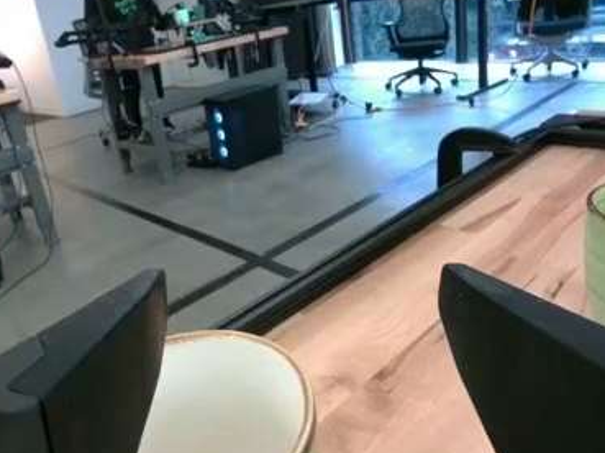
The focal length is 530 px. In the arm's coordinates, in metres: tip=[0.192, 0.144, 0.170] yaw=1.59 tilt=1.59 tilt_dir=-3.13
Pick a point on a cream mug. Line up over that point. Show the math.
Cream mug: pixel (222, 409)
Where the gripper would land: below the image
Gap right in the image ~ -0.030 m
Gap up in the image ~ 0.055 m
Image right, in the arm's axes = (cos(yaw), sin(yaw)) = (cos(1.59), sin(1.59)) = (-0.019, 1.000)
Image up, in the arm's axes = (-sin(yaw), cos(yaw)) = (-1.000, -0.019)
Move = gap right * image right + gap up * image up = -0.030 * (-0.019, 1.000) + 0.055 * (-1.000, -0.019) = (-0.054, -0.031) m
New position = tip + move = (0.192, 0.144) + (-0.054, -0.031) = (0.138, 0.113) m
Distance to move = sqrt((-0.054)**2 + (-0.031)**2) = 0.062 m
Lined up before the move (within 0.02 m)? 0.062 >= 0.02, so no
